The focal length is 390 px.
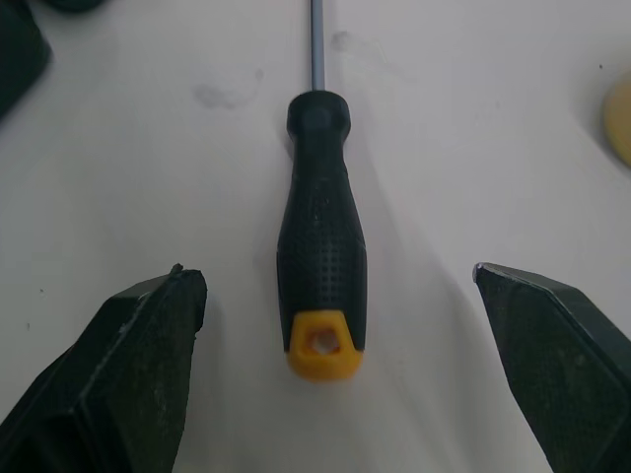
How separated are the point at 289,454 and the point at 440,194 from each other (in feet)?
0.28

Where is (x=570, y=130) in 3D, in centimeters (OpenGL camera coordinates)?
(8.4, 3.6, -12.8)

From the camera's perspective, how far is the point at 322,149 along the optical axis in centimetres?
11.0

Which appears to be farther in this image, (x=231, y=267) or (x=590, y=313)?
(x=231, y=267)

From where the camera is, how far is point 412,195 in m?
0.12

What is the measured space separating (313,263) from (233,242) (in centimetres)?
3.4

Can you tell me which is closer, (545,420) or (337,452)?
(545,420)

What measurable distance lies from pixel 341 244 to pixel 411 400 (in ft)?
0.15

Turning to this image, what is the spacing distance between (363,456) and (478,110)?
0.368 feet

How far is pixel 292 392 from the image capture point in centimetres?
10.4

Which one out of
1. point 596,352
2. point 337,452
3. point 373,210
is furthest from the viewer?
point 373,210

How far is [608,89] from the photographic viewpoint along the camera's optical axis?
13.1 cm

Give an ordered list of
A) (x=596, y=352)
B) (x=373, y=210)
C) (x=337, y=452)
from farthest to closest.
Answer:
(x=373, y=210) → (x=337, y=452) → (x=596, y=352)

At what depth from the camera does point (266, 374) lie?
10.5 centimetres

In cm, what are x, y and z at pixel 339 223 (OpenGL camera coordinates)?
(0.6, 0.4, -10.0)

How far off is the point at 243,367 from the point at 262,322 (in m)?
0.01

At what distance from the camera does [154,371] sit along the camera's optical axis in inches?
2.61

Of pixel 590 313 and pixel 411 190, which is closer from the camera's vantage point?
pixel 590 313

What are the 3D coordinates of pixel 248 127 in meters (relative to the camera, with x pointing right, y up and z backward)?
(-0.023, 0.038, -0.133)

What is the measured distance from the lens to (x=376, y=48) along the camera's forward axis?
0.14 metres

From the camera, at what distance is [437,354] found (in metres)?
0.11

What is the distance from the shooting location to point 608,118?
12.6 cm

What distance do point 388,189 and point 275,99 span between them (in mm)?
52
